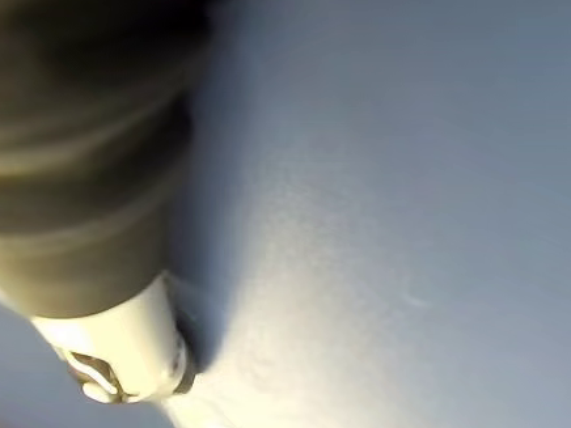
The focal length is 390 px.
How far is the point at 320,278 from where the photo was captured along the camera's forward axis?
9.1 cm

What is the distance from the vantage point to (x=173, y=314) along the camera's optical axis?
100 millimetres

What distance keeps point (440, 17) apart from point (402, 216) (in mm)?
32

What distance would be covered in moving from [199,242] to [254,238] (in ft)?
0.052

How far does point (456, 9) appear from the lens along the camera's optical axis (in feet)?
0.214

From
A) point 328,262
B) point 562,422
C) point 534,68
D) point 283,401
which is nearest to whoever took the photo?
point 534,68

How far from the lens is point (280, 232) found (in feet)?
0.293

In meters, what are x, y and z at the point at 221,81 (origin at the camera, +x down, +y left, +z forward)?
(-0.024, 0.012, 0.076)

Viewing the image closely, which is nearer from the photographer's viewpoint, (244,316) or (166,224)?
(166,224)

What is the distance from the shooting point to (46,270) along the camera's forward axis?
0.218ft

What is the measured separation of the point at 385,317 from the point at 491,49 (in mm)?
56

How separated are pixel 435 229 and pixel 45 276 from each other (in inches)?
2.85

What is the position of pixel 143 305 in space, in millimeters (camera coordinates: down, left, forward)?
(20, 31, 83)

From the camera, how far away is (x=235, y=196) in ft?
0.293

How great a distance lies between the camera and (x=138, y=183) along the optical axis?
2.55 inches

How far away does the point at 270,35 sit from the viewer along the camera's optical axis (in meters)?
0.072

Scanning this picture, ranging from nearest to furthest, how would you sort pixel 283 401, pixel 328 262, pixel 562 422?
pixel 328 262, pixel 562 422, pixel 283 401

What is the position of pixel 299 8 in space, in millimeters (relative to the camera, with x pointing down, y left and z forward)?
(-33, -2, 69)

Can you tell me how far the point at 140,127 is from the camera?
0.061m

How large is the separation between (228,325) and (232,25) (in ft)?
0.238

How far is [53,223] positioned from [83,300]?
2.1 cm

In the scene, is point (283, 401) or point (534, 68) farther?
point (283, 401)
